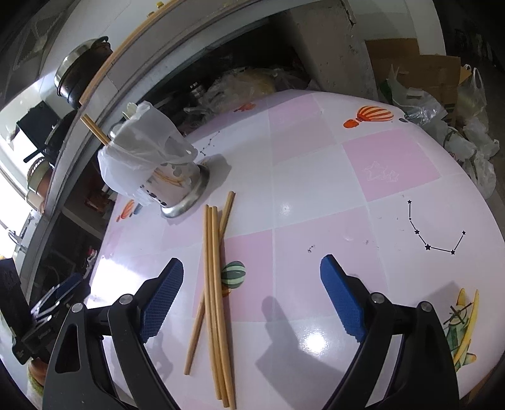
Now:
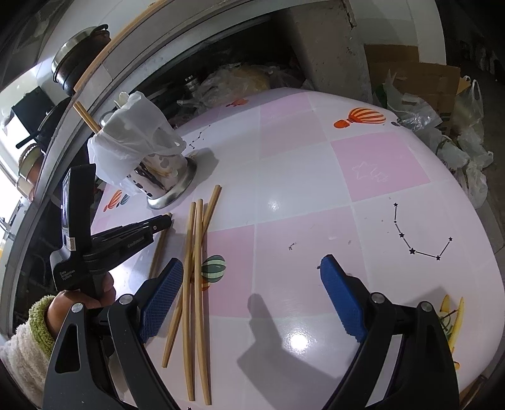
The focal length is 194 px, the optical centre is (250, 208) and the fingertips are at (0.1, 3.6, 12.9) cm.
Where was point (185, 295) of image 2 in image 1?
[207, 302]
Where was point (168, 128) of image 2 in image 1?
[179, 137]
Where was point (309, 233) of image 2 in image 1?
[326, 235]
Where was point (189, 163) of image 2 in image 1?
[201, 171]
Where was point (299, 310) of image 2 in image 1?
[316, 312]
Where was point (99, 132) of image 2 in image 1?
[109, 144]
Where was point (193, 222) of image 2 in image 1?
[208, 229]
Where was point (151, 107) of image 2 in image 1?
[160, 117]
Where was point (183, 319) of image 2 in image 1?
[207, 326]
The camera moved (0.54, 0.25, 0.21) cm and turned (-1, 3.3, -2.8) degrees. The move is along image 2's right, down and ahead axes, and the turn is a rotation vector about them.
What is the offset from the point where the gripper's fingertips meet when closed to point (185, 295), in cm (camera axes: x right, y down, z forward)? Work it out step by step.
Same point in image 1: (207, 302)
Lens distortion: too large to triangulate
Depth ≈ 17.8 cm
Right of the camera ≈ -6.7 cm
Down from the camera ≈ 9.0 cm
Offset = (right, down, depth) - fingertips = (-6.7, 9.0, 17.8) - (0.1, 3.6, 12.9) = (-6.8, 5.4, 4.9) cm
Would closing now pinch that exact spot? no
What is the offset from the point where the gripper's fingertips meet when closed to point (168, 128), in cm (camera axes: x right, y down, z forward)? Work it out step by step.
Same point in image 1: (179, 137)
Lens distortion: too large to triangulate
Depth ≈ 26.6 cm
Right of the camera ≈ -12.7 cm
Down from the camera ≈ -12.4 cm
Offset = (right, down, depth) - fingertips = (-12.7, -12.4, 26.6) - (0.1, 3.6, 12.9) = (-12.8, -16.0, 13.7) cm
Would closing now pinch that exact spot? no
